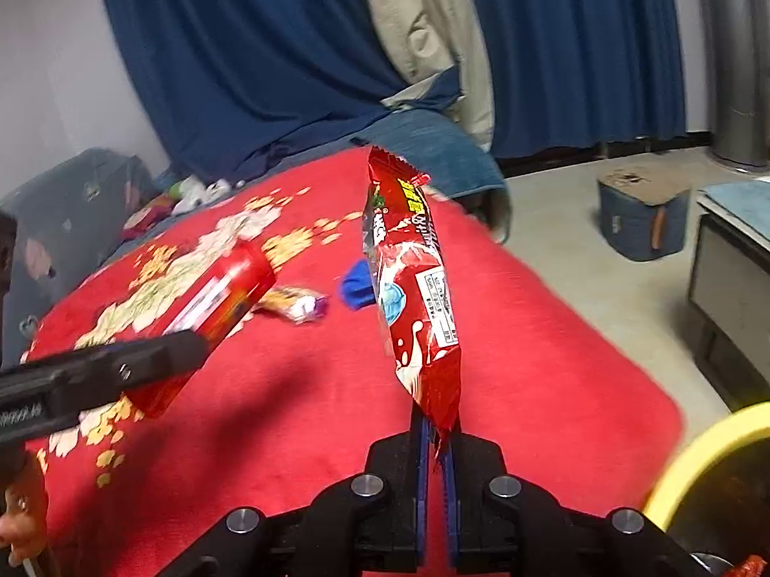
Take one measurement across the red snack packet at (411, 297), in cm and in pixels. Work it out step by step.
True span ≈ 2.3 cm
Edge pixels: (376, 304), (449, 290)
Span in pixels = √((449 − 376)² + (304 − 290)²) = 74 px
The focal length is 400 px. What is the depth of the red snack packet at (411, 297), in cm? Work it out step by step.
Depth = focal length × true span / span in pixels = 400 × 2.3 / 74 = 12.4 cm
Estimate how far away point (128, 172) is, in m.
1.432
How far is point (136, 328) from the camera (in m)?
0.363
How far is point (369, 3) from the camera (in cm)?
124.3
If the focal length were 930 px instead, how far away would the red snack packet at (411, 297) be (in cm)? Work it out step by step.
Depth = focal length × true span / span in pixels = 930 × 2.3 / 74 = 28.9 cm
